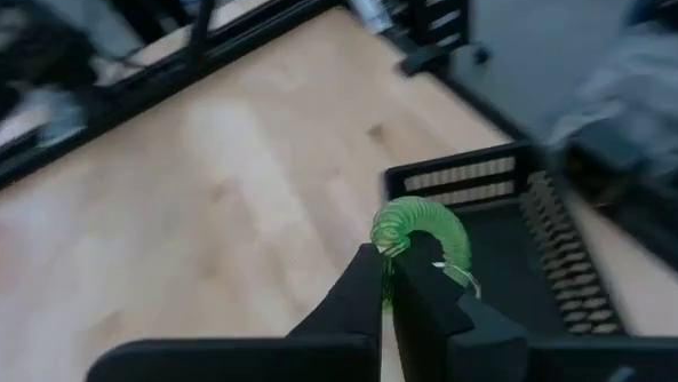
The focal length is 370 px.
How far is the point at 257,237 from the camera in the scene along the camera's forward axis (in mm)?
340

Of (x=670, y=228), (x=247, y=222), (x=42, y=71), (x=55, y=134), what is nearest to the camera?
(x=670, y=228)

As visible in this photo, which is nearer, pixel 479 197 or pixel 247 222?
pixel 479 197

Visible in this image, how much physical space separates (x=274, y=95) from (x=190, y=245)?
0.673 ft

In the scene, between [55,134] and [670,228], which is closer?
[670,228]

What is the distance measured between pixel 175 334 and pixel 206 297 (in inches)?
1.44

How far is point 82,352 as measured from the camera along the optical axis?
0.324 m

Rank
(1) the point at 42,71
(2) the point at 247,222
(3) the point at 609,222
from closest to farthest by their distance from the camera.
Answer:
1. (3) the point at 609,222
2. (2) the point at 247,222
3. (1) the point at 42,71

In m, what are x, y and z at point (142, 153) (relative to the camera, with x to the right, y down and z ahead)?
(-0.245, -0.046, 0.464)

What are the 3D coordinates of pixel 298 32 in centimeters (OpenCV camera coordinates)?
(-5.6, -22.2, 51.9)

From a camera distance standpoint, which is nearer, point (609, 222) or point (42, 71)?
point (609, 222)

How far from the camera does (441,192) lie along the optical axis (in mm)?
283

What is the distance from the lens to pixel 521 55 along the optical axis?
4.985 ft

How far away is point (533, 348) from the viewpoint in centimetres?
3.4

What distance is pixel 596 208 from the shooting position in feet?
0.852

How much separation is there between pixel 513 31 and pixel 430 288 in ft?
6.138

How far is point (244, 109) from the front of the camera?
45.6 centimetres

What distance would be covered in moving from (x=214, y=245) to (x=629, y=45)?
0.652 meters

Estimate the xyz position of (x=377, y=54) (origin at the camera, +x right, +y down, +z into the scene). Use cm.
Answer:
(4.7, -16.4, 44.3)

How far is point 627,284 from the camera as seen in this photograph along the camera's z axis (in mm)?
233

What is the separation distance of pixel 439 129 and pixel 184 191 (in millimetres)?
274

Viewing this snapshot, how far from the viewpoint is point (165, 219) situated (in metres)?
0.388
